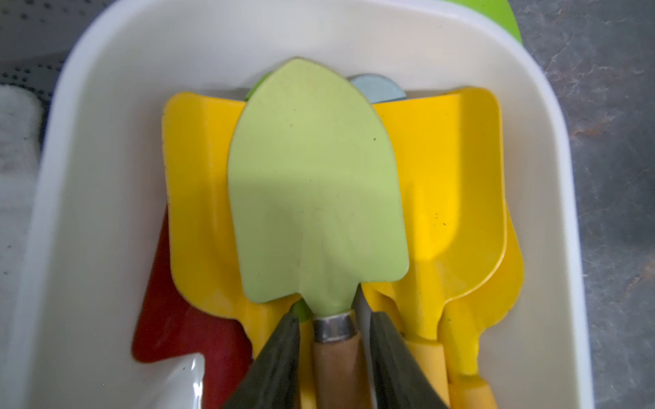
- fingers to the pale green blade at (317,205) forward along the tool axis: 1.8 centimetres
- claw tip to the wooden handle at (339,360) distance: 1.3 centimetres
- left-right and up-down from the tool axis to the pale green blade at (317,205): 0.5 centimetres left and 4.4 centimetres up
